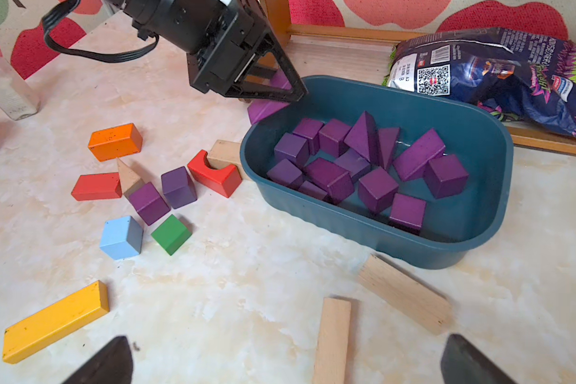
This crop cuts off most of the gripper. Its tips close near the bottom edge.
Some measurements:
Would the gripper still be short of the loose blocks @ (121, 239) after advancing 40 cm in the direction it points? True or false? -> False
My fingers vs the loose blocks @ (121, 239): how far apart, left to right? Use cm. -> 17.0 cm to the left, approximately.
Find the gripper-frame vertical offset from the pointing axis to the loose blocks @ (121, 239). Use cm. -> You'd move 11.8 cm down.
